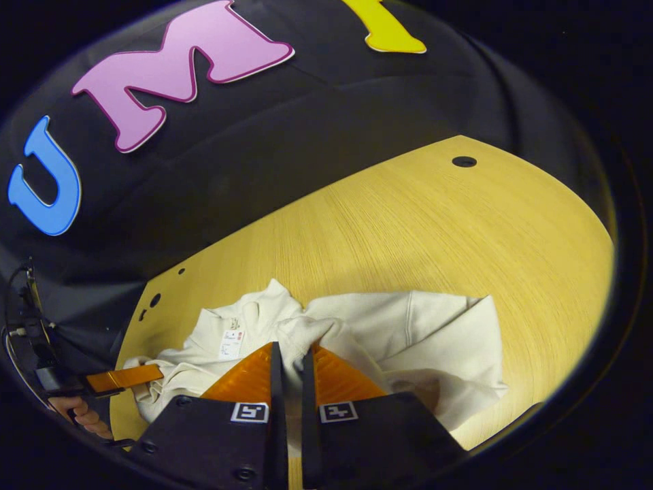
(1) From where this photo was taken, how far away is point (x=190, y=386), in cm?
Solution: 17.9 cm.
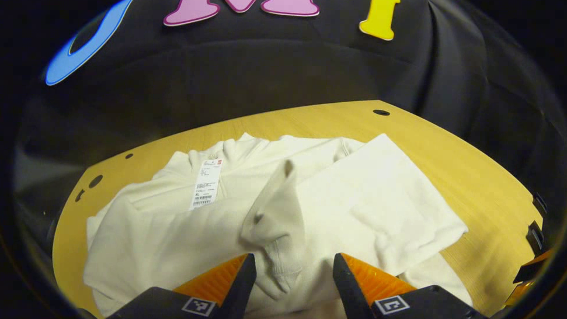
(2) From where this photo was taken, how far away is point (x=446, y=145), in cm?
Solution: 30.7 cm.
